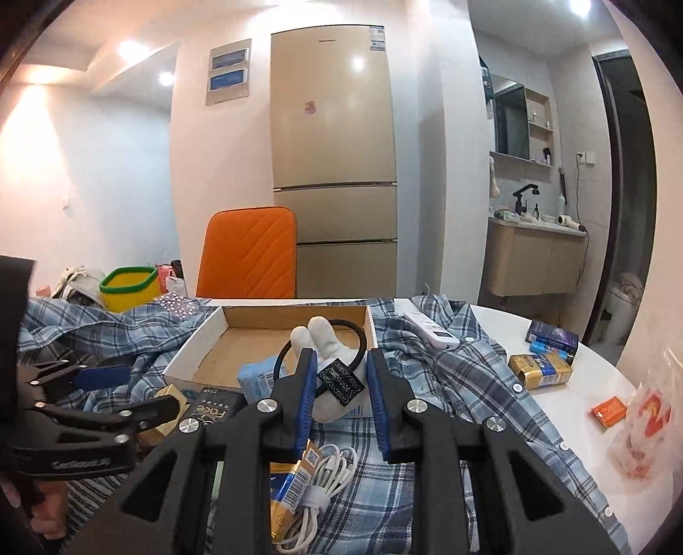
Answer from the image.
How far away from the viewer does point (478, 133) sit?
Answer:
0.970 m
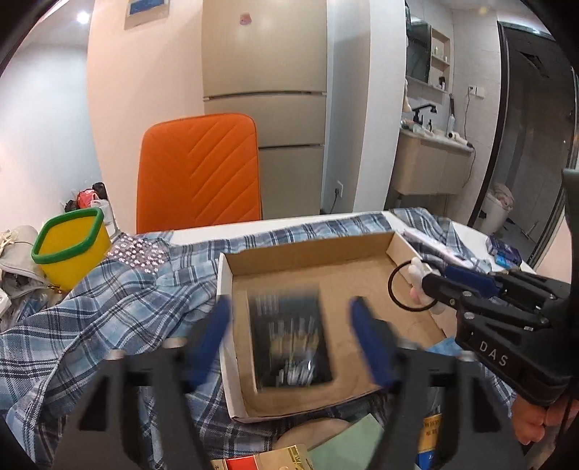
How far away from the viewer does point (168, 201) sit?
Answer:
0.525 m
